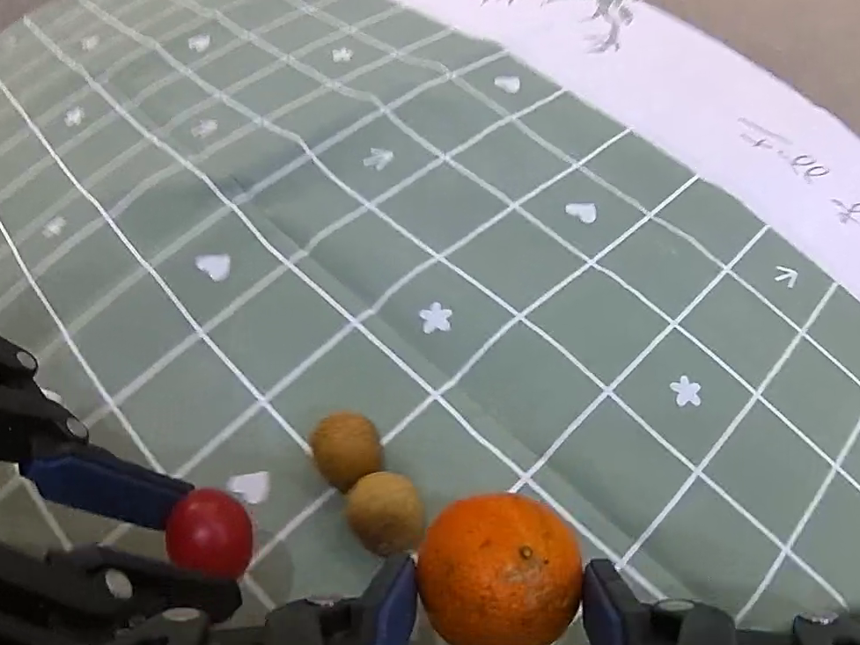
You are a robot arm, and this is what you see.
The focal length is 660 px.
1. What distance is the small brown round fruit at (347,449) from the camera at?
22 centimeters.
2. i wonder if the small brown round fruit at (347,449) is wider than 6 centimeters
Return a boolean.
False
